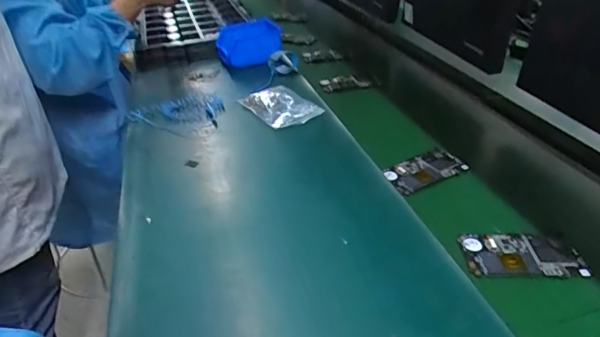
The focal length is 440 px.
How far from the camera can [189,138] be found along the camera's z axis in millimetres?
741

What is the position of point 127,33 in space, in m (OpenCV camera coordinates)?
(-0.333, -0.260, 0.846)

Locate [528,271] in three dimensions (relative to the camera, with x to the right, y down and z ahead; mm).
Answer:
(245, 110, 471)

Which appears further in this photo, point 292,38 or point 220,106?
point 292,38

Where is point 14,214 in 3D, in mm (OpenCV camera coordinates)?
(-397, 64, 611)

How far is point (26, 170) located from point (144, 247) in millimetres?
229

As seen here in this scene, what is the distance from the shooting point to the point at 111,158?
1.085m

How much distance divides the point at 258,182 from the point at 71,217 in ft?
2.255

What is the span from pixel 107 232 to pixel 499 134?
3.114 feet

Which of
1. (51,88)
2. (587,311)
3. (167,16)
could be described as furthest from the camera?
(167,16)

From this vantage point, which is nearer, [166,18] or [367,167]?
[367,167]

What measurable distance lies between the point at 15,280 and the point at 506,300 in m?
0.731

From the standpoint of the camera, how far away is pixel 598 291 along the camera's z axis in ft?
1.464

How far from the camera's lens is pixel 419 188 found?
61.0 centimetres

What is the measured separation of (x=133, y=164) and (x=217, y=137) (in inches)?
5.54

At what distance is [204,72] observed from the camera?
0.995 meters

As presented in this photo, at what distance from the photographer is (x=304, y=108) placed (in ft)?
2.545

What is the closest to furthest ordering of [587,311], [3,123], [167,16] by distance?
1. [587,311]
2. [3,123]
3. [167,16]

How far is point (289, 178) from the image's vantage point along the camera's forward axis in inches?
25.27

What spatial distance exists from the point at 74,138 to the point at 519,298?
0.977 m

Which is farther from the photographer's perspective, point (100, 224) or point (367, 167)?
point (100, 224)

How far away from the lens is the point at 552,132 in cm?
72.7

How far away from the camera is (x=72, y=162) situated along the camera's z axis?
1059 mm
